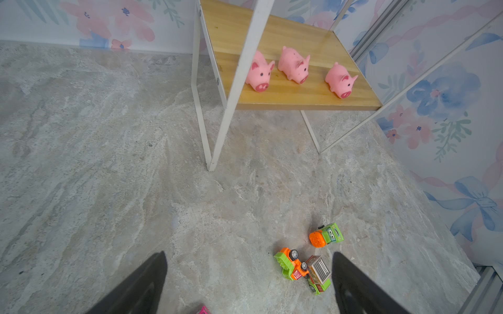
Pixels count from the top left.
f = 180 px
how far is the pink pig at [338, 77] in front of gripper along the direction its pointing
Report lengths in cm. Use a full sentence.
Along the tool axis, the pink pig at [338, 77] sits beyond the tool tip by 22.1 cm.

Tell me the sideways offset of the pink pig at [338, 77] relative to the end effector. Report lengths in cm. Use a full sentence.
Centering the tool tip on the pink pig at [338, 77] calls for a sideways translation of 13.7 cm right.

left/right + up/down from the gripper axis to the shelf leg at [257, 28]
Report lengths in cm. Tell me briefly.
The gripper should go 0.9 cm right and 11.1 cm up.

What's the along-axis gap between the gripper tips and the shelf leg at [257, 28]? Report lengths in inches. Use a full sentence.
Ignoring sideways offset, the shelf leg at [257, 28] is ahead of the fingertips along the gripper's axis by 3.7 in.

